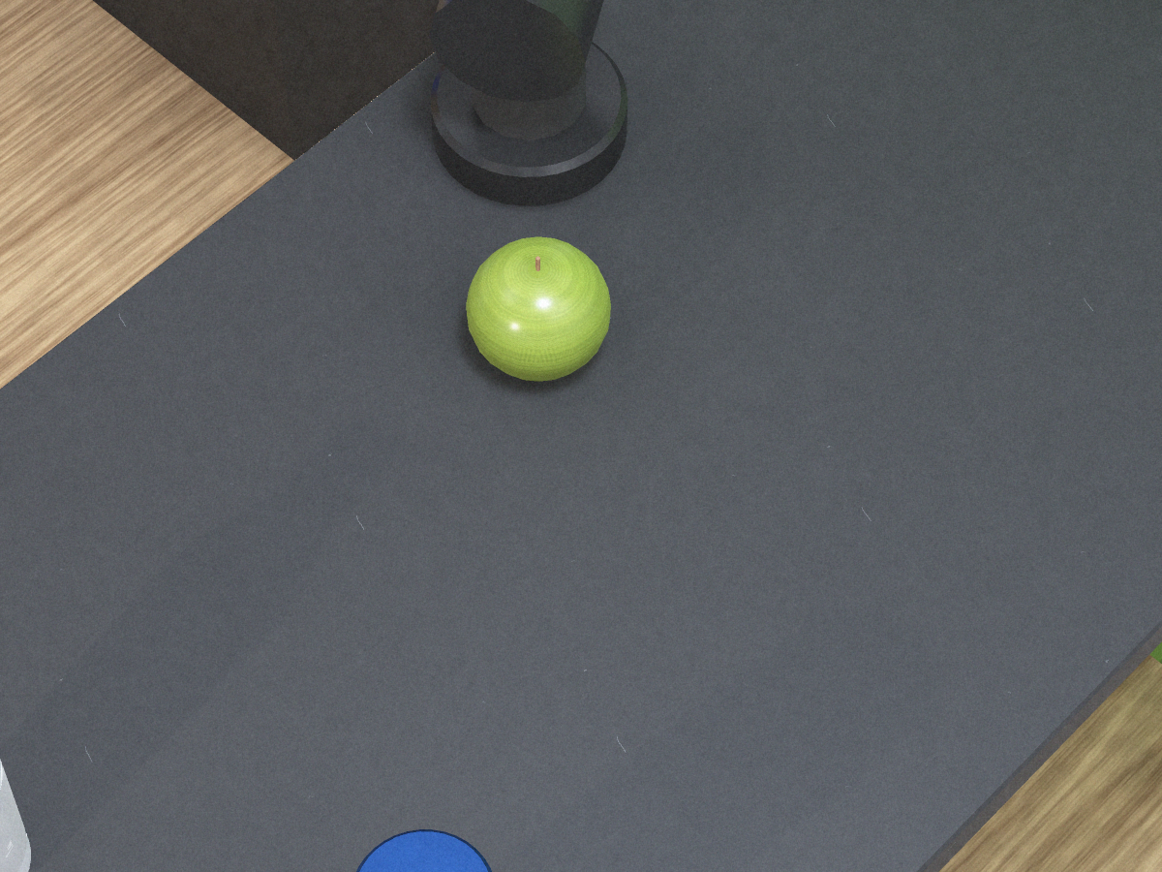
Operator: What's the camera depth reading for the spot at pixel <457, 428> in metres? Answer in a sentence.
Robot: The z-distance from the camera to the spot at pixel <457, 428> is 1.62 m.
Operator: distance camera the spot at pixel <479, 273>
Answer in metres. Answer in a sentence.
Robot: The camera is separated from the spot at pixel <479, 273> by 1.61 m.
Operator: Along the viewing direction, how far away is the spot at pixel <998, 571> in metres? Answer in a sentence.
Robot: Looking through the camera, the spot at pixel <998, 571> is about 1.57 m away.
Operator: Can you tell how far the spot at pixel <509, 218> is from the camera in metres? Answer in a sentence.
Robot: From the viewpoint of this photo, the spot at pixel <509, 218> is 1.70 m away.
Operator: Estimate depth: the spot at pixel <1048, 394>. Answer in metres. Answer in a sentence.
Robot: The scene depth at the spot at pixel <1048, 394> is 1.64 m.
